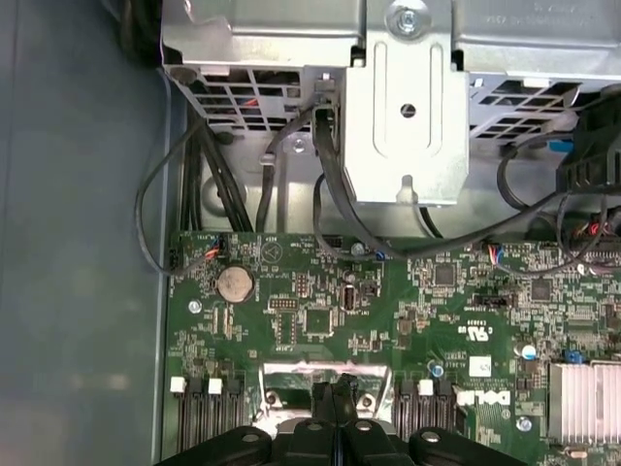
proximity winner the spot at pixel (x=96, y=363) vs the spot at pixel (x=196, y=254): spot at pixel (x=96, y=363)
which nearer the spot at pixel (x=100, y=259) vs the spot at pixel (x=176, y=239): spot at pixel (x=100, y=259)
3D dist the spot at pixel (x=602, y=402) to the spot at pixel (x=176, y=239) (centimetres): 26.2
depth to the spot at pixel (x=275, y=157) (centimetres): 24.1
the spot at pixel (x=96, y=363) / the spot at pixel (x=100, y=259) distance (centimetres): 4.2
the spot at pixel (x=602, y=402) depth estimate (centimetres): 21.6
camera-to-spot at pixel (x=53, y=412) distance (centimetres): 12.6
